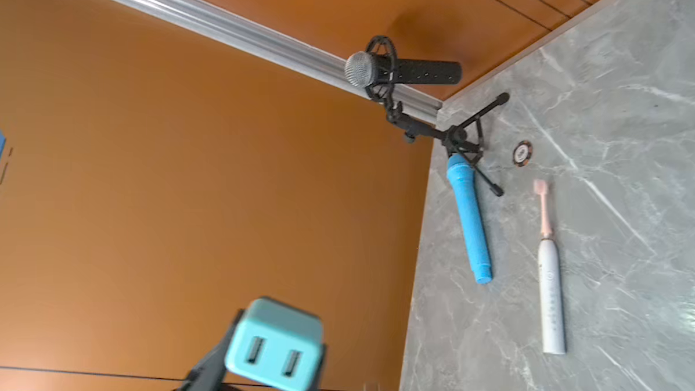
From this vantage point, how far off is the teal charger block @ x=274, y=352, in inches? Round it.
7 inches
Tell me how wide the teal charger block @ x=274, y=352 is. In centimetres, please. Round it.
4 centimetres
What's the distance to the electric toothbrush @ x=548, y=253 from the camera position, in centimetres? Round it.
51 centimetres
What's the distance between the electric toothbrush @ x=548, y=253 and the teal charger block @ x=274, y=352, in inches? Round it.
17 inches
